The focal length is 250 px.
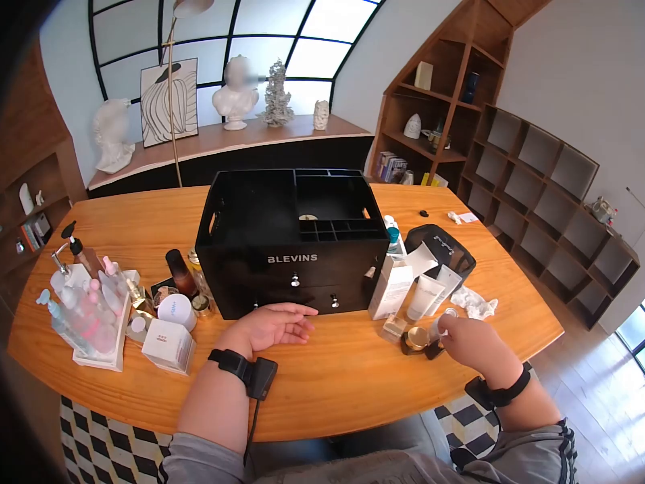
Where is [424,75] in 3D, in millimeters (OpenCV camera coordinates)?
(790, -1379, 1581)

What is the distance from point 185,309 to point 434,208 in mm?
819

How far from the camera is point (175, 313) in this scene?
38.9 centimetres

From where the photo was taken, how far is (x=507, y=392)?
23.9cm

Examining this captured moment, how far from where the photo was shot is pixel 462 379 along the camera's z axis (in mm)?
368

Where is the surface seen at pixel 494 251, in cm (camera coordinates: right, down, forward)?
(56.5, 3.7, 67.8)

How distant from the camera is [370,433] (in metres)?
0.40

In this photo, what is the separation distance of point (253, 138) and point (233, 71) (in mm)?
683

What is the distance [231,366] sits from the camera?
314mm

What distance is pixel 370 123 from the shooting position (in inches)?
86.23

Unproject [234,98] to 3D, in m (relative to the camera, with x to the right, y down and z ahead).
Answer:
(-0.856, -1.296, 1.909)

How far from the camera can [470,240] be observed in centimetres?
71.3

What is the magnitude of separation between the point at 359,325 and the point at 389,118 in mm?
2168

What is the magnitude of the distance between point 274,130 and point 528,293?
2230mm

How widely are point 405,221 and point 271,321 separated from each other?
0.50 m

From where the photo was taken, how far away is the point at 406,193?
2.918ft

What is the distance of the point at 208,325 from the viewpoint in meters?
0.43

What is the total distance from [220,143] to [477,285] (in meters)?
2.31
